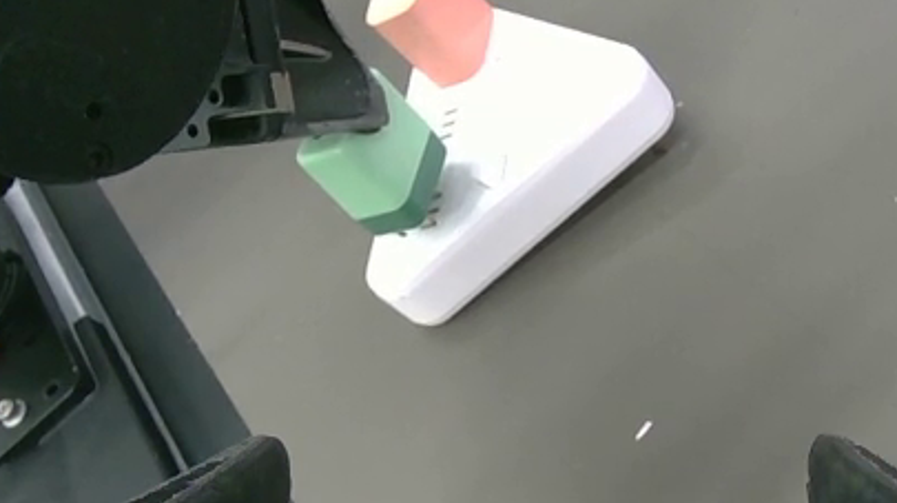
Is the gap between the fingertips and the green plug at x=377, y=173 smaller than 8 centimetres? Yes or no?
no

How far forward, along the gripper's axis, is the block at x=441, y=21 from the tips of the jaws? Use a full sentence.
Measured along the approach axis, the fingertips are short of the block at x=441, y=21 by 23.4 centimetres.

Is the block at x=441, y=21 located at the right of the gripper, in this picture? Yes or no?
no

